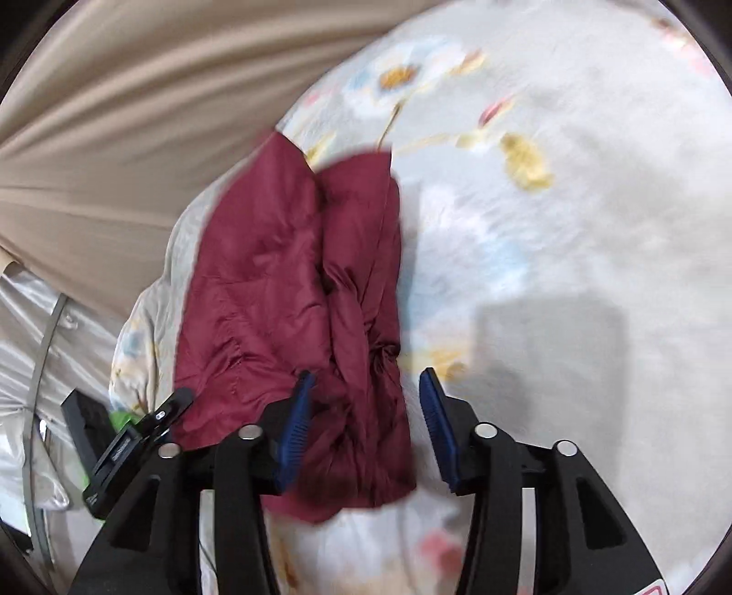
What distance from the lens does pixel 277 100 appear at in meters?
0.400

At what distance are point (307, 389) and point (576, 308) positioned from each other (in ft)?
0.378

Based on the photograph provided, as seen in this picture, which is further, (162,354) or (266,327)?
(162,354)

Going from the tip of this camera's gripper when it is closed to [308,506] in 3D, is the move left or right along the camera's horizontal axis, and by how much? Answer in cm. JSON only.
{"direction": "left", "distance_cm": 2.7}

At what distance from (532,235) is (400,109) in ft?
0.588

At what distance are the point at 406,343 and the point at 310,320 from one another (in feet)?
0.192

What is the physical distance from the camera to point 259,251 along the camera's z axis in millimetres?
133

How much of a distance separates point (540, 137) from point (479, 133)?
4.3cm

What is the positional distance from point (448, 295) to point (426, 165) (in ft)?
0.312

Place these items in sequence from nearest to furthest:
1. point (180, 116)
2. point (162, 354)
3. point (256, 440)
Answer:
point (256, 440) → point (180, 116) → point (162, 354)

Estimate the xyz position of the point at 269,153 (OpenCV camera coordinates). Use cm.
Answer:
(-5.4, -8.5, 13.1)

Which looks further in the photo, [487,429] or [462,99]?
[462,99]

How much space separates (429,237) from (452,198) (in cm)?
2.7

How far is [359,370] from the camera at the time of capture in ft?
0.371

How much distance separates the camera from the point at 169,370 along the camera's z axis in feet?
1.494

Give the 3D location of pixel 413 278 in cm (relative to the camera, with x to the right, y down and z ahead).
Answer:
(2.5, -1.8, 15.9)

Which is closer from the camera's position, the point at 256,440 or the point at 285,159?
the point at 256,440

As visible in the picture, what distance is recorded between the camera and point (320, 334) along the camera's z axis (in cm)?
11.4

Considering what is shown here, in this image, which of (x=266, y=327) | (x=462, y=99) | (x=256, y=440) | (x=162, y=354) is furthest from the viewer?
(x=162, y=354)

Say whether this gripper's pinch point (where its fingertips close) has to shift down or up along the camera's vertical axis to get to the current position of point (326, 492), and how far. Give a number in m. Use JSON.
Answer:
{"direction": "down", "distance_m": 0.040}

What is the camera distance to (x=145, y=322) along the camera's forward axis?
595 millimetres

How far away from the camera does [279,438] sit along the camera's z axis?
7.3 centimetres

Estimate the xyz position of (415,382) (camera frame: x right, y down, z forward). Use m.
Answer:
(0.024, 0.037, 0.140)

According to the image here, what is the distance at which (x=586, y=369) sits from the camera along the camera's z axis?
9.1cm

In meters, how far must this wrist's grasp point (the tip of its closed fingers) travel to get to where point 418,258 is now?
0.077

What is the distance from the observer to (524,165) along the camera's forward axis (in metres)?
0.122

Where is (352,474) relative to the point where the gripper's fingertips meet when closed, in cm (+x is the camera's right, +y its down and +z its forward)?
(-0.8, 3.1, -2.7)
